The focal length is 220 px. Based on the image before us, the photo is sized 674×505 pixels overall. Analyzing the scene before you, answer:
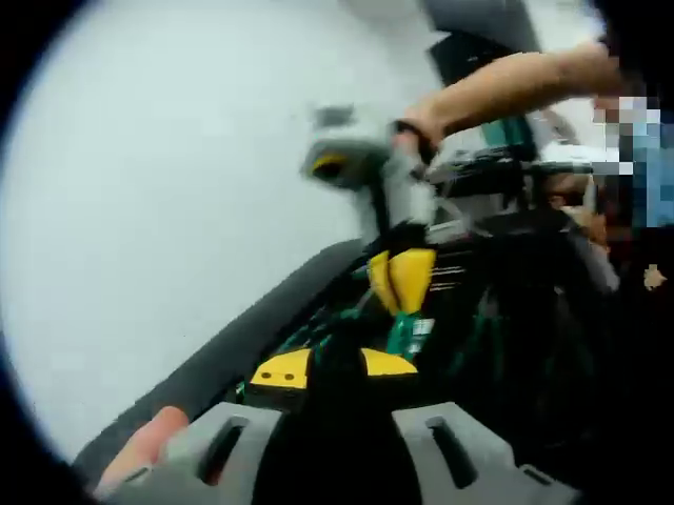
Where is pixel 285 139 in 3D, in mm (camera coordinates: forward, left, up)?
(648, 181, 368)

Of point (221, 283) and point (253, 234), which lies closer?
point (221, 283)

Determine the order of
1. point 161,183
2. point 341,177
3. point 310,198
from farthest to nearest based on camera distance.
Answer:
point 310,198 > point 161,183 > point 341,177

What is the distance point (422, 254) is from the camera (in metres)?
0.161

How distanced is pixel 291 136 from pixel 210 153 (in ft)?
0.965

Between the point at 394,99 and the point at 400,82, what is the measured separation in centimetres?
28.2

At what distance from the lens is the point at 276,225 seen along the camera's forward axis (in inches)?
24.31

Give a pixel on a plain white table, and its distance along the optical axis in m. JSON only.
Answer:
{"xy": [159, 210], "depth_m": 0.371}

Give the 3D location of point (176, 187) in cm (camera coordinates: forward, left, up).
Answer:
(40.2, 38.5, 15.1)

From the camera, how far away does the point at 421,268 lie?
160 mm

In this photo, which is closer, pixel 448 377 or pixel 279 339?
pixel 448 377

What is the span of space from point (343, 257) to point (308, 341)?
0.309 metres

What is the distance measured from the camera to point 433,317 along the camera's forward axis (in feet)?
0.696

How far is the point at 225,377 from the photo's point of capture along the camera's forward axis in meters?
0.254

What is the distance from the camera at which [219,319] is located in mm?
464

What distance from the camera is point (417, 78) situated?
55.27 inches

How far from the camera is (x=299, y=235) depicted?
26.69 inches

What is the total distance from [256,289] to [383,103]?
4.181 ft
